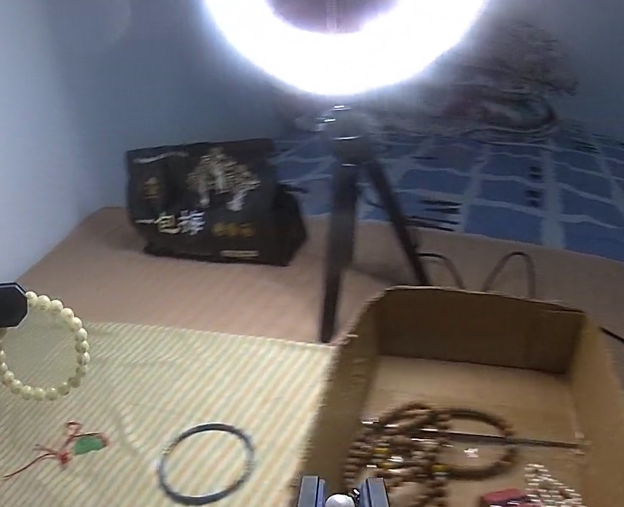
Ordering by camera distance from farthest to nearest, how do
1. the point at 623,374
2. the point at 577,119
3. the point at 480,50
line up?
the point at 577,119 → the point at 480,50 → the point at 623,374

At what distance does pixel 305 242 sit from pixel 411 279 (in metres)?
0.16

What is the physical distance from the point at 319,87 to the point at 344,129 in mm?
44

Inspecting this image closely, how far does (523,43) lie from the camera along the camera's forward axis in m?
0.88

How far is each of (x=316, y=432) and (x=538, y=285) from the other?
1.079 feet

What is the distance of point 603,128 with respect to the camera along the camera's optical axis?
49.63 inches

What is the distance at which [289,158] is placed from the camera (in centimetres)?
100.8

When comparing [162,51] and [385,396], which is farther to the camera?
[162,51]

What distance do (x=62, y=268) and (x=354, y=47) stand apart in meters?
0.54

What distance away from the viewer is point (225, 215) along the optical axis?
52.3cm

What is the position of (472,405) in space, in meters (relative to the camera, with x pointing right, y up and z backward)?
(0.115, -0.104, -0.291)

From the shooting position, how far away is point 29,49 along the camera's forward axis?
59.3 centimetres

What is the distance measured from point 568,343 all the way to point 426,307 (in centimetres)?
11.5

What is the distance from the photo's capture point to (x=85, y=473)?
27.8cm

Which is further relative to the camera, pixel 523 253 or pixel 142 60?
pixel 142 60

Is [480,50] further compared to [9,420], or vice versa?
[480,50]

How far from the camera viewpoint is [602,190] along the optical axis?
758mm

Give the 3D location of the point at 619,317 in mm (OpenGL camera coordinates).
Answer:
(309, -46, -374)

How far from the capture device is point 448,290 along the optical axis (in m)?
0.32

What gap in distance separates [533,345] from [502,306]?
0.04 meters

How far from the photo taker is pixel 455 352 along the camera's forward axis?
1.089 ft

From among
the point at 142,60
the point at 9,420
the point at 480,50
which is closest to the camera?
the point at 9,420

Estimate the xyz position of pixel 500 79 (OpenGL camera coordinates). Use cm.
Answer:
(43.0, 44.2, -95.3)
